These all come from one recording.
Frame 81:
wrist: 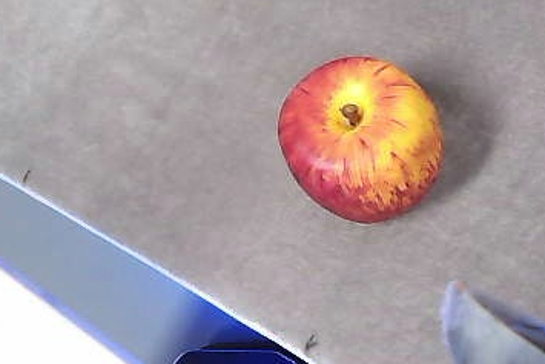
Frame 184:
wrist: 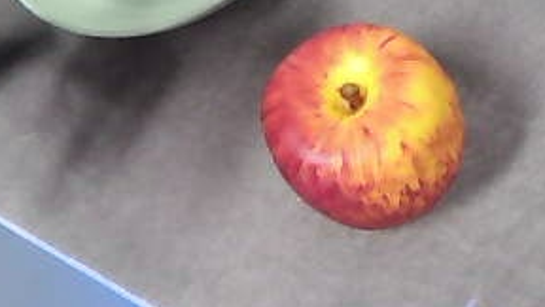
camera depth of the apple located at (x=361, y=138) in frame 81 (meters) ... 0.290
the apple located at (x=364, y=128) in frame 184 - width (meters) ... 0.075
